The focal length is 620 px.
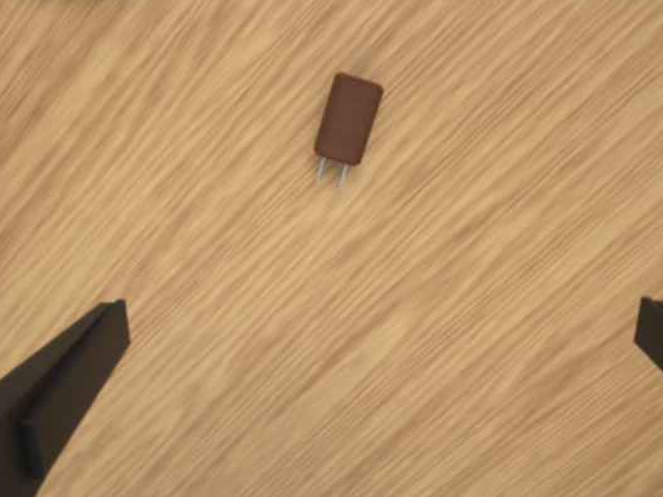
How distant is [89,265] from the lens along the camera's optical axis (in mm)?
371

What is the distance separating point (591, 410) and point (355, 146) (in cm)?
23.5

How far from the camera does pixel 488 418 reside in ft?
1.33

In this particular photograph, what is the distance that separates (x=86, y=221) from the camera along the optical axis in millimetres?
362

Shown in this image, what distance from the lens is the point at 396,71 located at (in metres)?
0.34

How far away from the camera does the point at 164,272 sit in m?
0.37

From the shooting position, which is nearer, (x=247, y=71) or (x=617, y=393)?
(x=247, y=71)

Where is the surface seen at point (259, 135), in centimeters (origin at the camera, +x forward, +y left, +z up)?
(34.6, 4.0, 6.3)

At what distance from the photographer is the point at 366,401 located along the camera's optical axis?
0.40 m

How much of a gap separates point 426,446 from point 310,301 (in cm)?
12.9

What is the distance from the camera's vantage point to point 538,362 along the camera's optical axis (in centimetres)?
39.3

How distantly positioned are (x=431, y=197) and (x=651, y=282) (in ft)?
0.47

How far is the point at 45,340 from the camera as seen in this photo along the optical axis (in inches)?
15.26

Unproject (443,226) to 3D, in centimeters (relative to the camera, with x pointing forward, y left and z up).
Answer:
(36.3, -6.5, 1.3)

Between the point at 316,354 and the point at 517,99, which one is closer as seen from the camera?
the point at 517,99

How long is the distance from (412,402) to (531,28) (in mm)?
234

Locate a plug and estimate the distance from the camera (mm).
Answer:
(347, 121), 323 mm

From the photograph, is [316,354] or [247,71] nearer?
[247,71]
